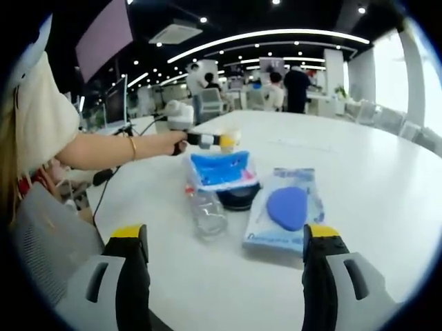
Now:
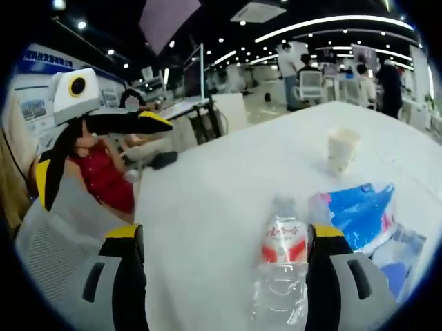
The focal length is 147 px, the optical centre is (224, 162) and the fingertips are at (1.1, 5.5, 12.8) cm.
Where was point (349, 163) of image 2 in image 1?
[234, 147]
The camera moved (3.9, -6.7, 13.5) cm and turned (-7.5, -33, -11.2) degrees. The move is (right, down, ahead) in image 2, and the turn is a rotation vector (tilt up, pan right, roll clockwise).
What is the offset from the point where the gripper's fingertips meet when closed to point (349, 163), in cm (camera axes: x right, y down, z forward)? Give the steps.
Match in image 1: (234, 147)
Lens distortion: large, but it mostly cancels out here
Corrected for the turn = (234, 147) rotated by (7.5, 33, 11.2) degrees = (342, 133)
Disparity in y = 133 - 163 = -30 px
Pixels from centre = 133 - 162 = -29 px
Depth = (focal length × move down - pixels from centre × move ahead) / disparity = (147 × (-6.7) - (-29) × 13.5) / (-30) = (-984.9 - (-391.5)) / (-30) = -593.4 / (-30) = 19.8 cm
Right of the camera ≈ 23.1 cm
Down from the camera ≈ 0.1 cm
From the fingertips = (right, down, depth) - fingertips = (23.1, 0.1, 19.8) - (1.1, 5.5, 12.8) = (22.0, -5.4, 7.0) cm
Is that point where the fingertips would close? no
